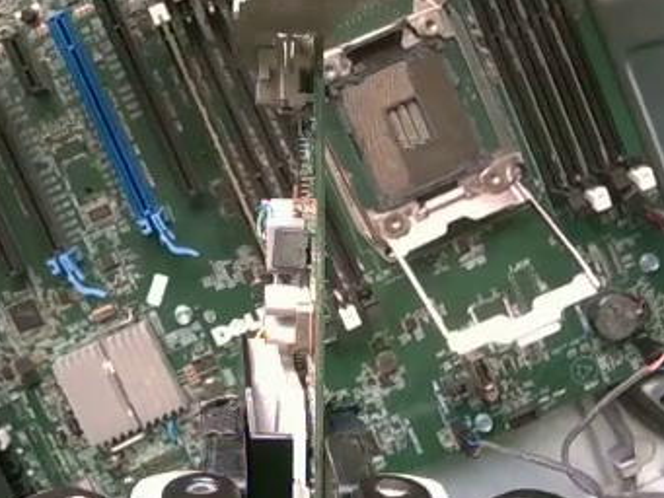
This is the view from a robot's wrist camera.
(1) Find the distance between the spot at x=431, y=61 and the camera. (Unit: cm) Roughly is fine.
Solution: Approximately 33 cm
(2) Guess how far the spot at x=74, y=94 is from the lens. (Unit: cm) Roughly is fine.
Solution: Approximately 31 cm
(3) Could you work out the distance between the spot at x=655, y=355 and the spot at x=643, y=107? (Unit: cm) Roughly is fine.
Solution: Approximately 10 cm
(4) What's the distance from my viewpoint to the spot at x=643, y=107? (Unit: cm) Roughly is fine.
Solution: Approximately 34 cm
